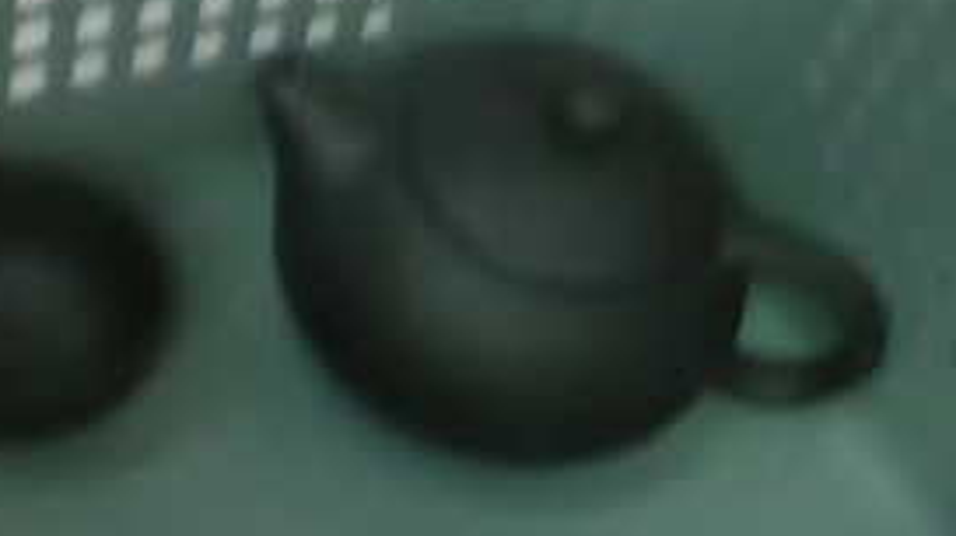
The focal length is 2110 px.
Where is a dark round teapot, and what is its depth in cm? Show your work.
Location: (520, 250)
Edges: (281, 271), (765, 223)
Span in the image = √((765 − 281)² + (271 − 223)²) = 486 px
Real span ≈ 8.1 cm
Distance = focal length × real span ÷ span in the image = 2110 × 8.1 ÷ 486 = 35.2 cm
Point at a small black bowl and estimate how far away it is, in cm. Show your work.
Location: (12, 285)
Edges: (14, 162), (14, 439)
Span in the image = 439 − 162 = 277 px
Real span ≈ 4.5 cm
Distance = focal length × real span ÷ span in the image = 2110 × 4.5 ÷ 277 = 34.3 cm
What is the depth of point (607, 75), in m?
0.344
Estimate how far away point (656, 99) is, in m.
0.348
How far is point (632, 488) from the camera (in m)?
0.367
